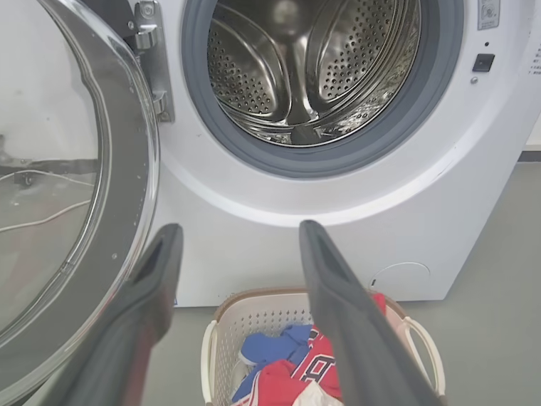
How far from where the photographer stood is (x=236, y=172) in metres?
0.517

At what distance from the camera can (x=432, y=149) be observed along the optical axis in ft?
1.686

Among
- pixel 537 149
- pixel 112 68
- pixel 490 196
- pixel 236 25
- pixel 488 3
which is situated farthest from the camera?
pixel 537 149

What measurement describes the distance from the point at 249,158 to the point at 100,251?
0.242m

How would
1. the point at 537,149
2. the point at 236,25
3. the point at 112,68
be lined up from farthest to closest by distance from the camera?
the point at 537,149 > the point at 236,25 > the point at 112,68

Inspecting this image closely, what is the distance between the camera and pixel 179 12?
394mm

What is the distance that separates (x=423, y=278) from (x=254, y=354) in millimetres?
343

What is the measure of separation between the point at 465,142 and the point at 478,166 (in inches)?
1.75

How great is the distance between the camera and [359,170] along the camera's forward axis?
0.529 meters

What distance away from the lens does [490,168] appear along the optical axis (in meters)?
0.517

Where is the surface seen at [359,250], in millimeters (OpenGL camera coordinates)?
(150, -81, -600)

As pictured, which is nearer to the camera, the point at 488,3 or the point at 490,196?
the point at 488,3

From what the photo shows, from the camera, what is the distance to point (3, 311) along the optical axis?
272 millimetres

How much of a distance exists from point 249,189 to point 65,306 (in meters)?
0.294

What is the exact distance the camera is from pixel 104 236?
0.344 meters

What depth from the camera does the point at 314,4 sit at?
2.411ft

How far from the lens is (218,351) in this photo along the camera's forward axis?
0.495m

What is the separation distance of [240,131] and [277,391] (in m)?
0.355

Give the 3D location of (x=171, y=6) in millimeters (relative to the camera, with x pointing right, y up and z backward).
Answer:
(-113, 221, -390)

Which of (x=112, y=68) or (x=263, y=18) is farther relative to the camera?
(x=263, y=18)

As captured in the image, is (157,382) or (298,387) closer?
(298,387)

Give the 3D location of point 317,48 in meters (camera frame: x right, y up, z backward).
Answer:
(0.103, 0.343, -0.788)

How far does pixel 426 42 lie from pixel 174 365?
63.0 cm
